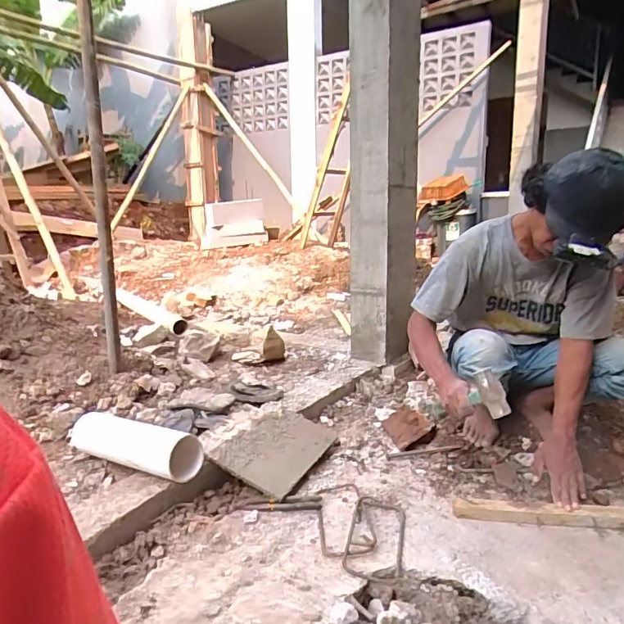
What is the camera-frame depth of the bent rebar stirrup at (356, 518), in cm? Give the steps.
Edges: (344, 483), (344, 557)
Real span across the line of sight ≈ 17.2 cm
Span in pixels = 557 - 483 = 74 px
Focal length ≈ 470 px
Depth = focal length × real span / span in pixels = 470 × 17.2 / 74 = 109.2 cm
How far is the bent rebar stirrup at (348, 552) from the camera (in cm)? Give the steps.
Edges: (373, 497), (373, 582)
Real span across the line of sight ≈ 18.6 cm
Span in pixels = 582 - 497 = 85 px
Depth = focal length × real span / span in pixels = 470 × 18.6 / 85 = 102.8 cm
